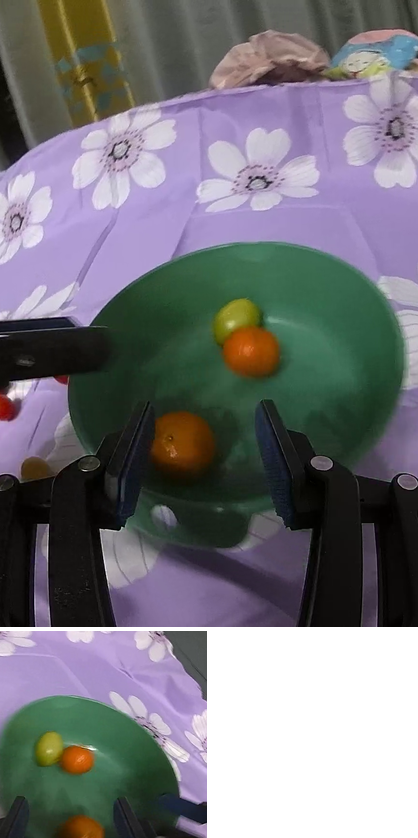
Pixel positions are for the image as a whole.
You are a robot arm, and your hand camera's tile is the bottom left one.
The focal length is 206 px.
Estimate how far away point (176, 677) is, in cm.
55.8
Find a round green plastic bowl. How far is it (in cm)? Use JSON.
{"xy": [140, 745], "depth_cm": 27.3}
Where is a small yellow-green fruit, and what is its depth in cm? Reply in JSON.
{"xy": [49, 748], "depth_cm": 25.5}
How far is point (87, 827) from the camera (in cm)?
19.1
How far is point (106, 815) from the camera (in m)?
0.254
